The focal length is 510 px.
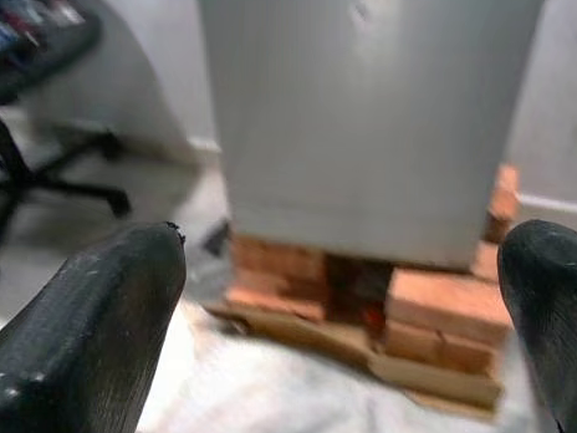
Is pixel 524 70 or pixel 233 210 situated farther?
pixel 233 210

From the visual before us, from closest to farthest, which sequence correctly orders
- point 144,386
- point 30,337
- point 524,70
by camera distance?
1. point 30,337
2. point 144,386
3. point 524,70

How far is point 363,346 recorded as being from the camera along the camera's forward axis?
3.007 ft

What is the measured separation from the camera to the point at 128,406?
76mm

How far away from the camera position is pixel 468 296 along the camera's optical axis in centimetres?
82.2

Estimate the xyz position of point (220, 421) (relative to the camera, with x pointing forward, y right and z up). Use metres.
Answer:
(0.863, -0.116, -0.352)

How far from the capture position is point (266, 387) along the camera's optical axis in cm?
90.5

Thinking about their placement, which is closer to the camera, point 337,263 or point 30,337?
point 30,337

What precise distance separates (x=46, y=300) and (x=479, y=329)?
833 millimetres

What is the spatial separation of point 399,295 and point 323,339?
183mm

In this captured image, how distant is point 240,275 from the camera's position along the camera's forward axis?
3.412 ft

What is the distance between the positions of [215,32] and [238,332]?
573 mm

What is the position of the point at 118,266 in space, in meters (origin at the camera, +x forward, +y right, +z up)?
(0.075, -0.025, -0.007)

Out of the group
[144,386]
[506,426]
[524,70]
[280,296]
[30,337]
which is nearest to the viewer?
[30,337]

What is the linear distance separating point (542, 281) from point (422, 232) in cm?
76.5

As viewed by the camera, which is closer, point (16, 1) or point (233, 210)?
point (233, 210)

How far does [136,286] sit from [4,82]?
1059mm

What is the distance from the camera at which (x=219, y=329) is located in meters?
1.012

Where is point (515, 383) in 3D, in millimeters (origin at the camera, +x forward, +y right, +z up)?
(881, 410, -302)

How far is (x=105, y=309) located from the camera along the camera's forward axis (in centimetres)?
6.7

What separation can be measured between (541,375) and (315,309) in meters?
0.888

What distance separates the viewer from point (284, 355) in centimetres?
95.5

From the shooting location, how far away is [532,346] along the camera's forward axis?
0.085 m
